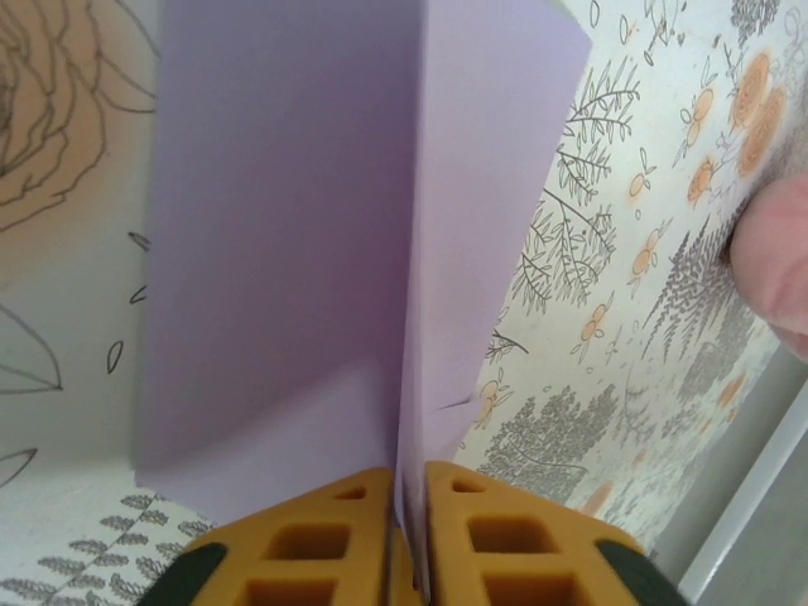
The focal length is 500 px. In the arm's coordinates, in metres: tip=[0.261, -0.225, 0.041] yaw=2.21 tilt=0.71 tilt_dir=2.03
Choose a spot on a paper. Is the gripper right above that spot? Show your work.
Paper: at (296, 220)
Spot straight below the gripper: (323, 406)
Gap right in the picture ≈ 0.000 m
Gap up in the picture ≈ 0.046 m
Picture right, in the arm's axes = (cos(yaw), sin(yaw)) = (cos(2.21), sin(2.21)) = (-0.597, 0.803)
Picture up, in the arm's axes = (-sin(yaw), cos(yaw)) = (-0.803, -0.597)
Move = gap right · picture right + gap up · picture up = 0.000 · (-0.597, 0.803) + 0.046 · (-0.803, -0.597) = (-0.037, -0.027) m
Target = tip + move = (0.261, -0.225) + (-0.037, -0.027) = (0.224, -0.252) m
Distance to move = √((-0.037)² + (-0.027)²) = 0.046 m
Lined up (within 0.02 m)? 0.046 ≥ 0.02, so no
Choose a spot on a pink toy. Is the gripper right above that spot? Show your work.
Pink toy: at (770, 243)
Spot straight below the gripper: (323, 406)
Gap right in the picture ≈ 0.242 m
Gap up in the picture ≈ -0.029 m (as if seen from straight overhead; perspective puts the point's pixel above the landing spot)
Picture right, in the arm's axes = (cos(yaw), sin(yaw)) = (cos(2.21), sin(2.21)) = (-0.597, 0.803)
Picture up, in the arm's axes = (-sin(yaw), cos(yaw)) = (-0.803, -0.597)
Move = gap right · picture right + gap up · picture up = 0.242 · (-0.597, 0.803) + (-0.029) · (-0.803, -0.597) = (-0.121, 0.212) m
Target = tip + move = (0.261, -0.225) + (-0.121, 0.212) = (0.140, -0.013) m
Distance to move = √((-0.121)² + 0.212²) = 0.244 m
Lined up (within 0.02 m)? 0.244 ≥ 0.02, so no
